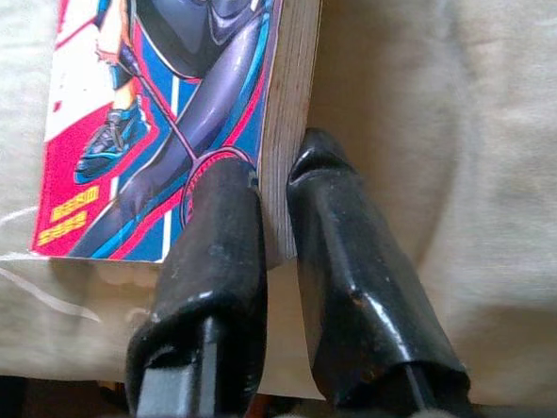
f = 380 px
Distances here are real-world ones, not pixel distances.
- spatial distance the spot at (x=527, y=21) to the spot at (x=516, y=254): 2.7 in
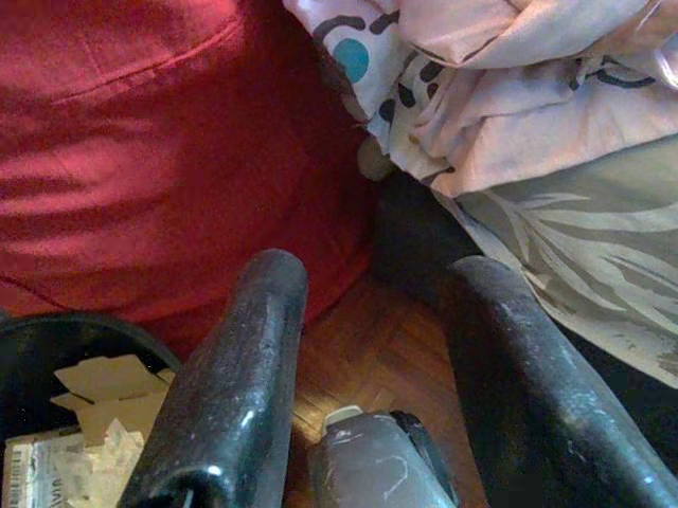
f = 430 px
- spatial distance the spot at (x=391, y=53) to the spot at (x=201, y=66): 4.6 in
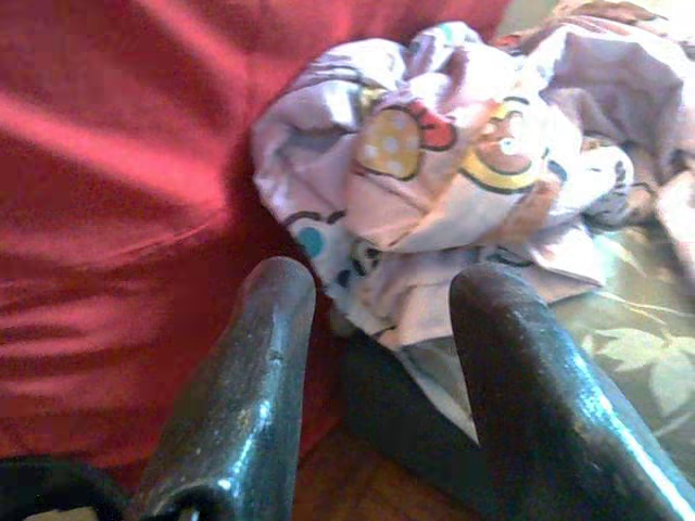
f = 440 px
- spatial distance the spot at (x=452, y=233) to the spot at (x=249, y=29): 7.7 in
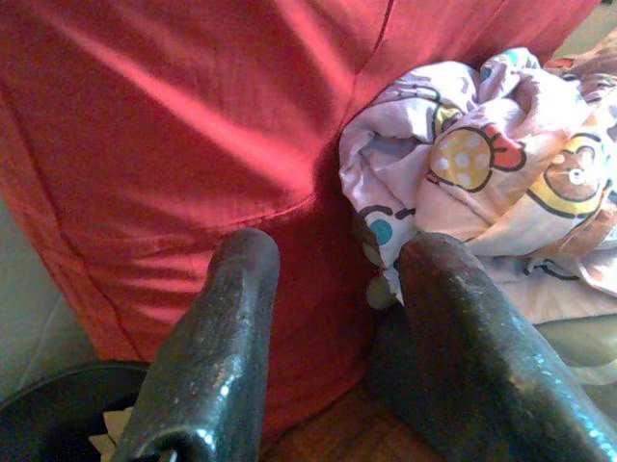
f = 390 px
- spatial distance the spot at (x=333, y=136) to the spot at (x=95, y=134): 9.0 in
